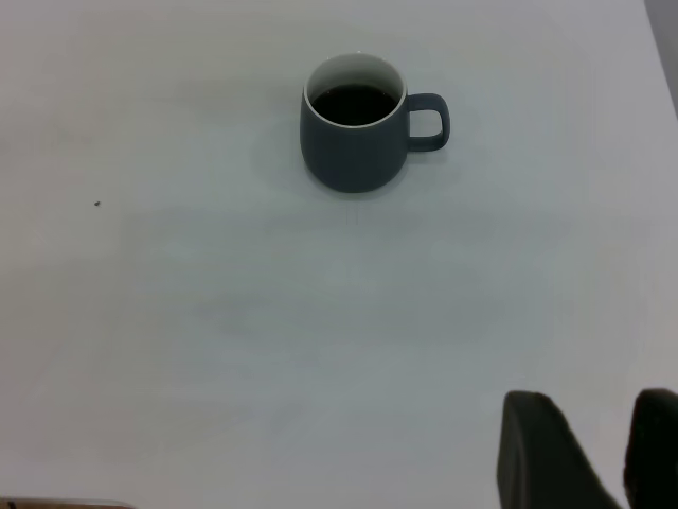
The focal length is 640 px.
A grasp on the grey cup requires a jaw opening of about 4 in.
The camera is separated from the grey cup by 20 in.
